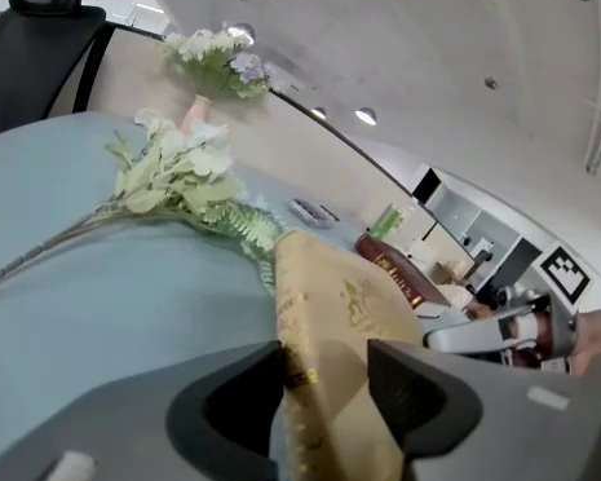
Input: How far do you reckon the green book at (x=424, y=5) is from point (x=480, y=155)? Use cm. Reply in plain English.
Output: This image doesn't seem to have a green book in it.
Input: Quick one: depth of the tan book at (x=332, y=308)? Use cm. Reply in plain English.
Output: Looking through the camera, the tan book at (x=332, y=308) is about 11.4 cm away.
Input: Find the distance between point (x=206, y=334) and the camera. Use cm. Reply in plain English.
Output: Point (x=206, y=334) appears at a camera distance of 12.8 cm.
